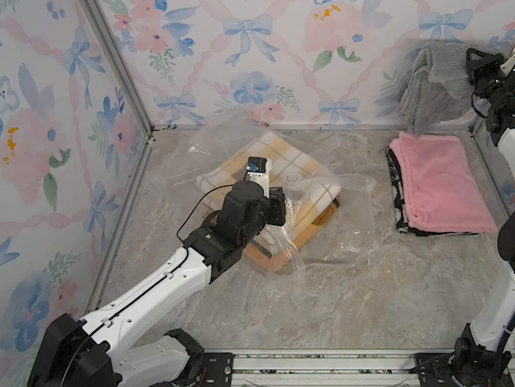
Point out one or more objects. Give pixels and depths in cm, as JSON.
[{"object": "black white patterned blanket", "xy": [394, 166], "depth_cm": 108.5}]
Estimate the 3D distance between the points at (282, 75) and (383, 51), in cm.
32.4
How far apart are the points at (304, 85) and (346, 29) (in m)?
0.227
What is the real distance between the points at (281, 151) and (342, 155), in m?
0.251
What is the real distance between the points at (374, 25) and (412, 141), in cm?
37.7
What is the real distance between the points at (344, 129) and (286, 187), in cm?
53.5
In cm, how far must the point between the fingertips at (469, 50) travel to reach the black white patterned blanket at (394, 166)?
39.2
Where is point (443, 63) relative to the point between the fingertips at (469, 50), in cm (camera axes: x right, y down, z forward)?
-6.8, 3.6, -0.9
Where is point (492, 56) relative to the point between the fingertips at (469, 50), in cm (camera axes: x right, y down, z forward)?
0.6, 4.3, -8.6
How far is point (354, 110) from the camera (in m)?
1.232
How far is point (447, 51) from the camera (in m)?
0.835
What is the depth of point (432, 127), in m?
1.113
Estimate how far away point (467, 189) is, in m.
1.007
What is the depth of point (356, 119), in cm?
125.8
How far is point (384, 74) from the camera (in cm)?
111.4
